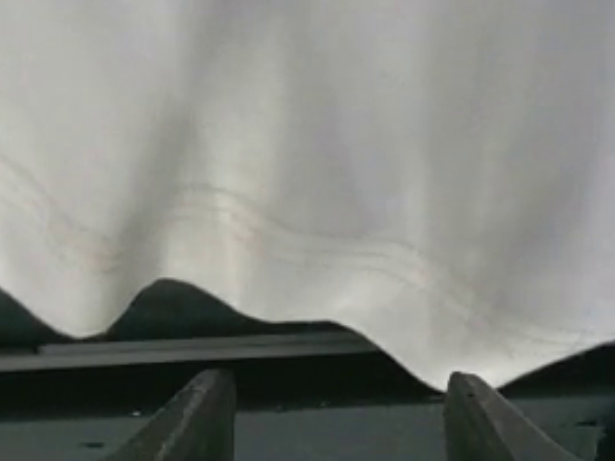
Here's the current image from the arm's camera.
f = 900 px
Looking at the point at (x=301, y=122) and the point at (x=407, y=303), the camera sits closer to the point at (x=301, y=122).
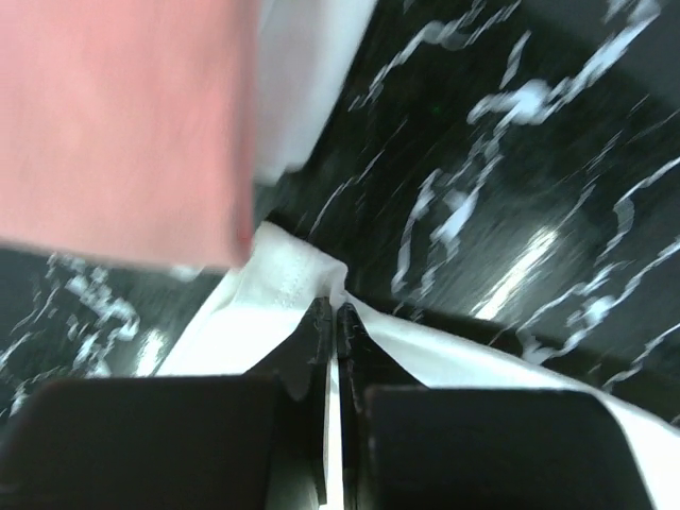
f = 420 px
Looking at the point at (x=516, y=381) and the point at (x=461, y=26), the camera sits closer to the point at (x=461, y=26).
